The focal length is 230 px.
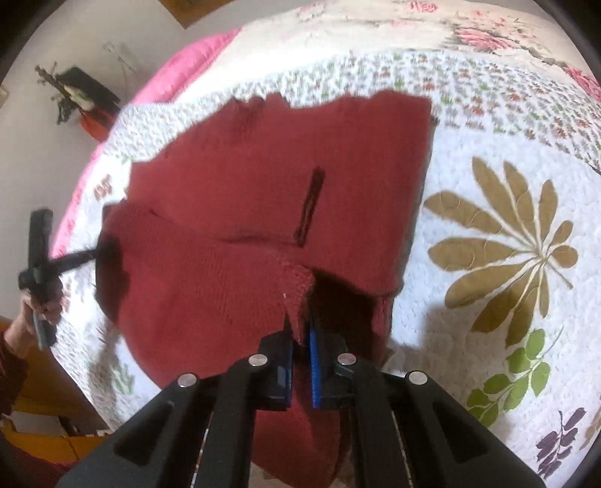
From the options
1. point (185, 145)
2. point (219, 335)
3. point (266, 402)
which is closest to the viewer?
point (266, 402)

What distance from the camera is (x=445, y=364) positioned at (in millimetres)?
127

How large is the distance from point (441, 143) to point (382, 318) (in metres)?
0.15

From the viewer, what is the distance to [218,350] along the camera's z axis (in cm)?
19.1

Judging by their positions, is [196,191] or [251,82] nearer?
[196,191]

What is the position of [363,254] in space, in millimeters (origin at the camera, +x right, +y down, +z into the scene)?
(44, -1, 159)

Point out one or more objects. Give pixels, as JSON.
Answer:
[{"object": "pink blanket", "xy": [177, 71]}, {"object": "plain pale wall", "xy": [41, 124]}, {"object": "potted plant", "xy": [81, 100]}, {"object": "bed", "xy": [488, 124]}]

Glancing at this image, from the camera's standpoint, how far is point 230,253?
21.8 centimetres

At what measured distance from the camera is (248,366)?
72 millimetres

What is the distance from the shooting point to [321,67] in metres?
0.26

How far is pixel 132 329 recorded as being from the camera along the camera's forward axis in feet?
0.79

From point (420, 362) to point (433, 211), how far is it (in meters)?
0.11

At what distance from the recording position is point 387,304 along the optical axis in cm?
15.0

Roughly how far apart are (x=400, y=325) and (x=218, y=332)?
156 millimetres

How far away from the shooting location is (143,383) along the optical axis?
23.6 cm

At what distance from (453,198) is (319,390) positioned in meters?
0.16

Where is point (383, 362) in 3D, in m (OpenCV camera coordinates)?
(0.059, 0.077, 0.146)

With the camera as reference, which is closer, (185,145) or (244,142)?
(244,142)
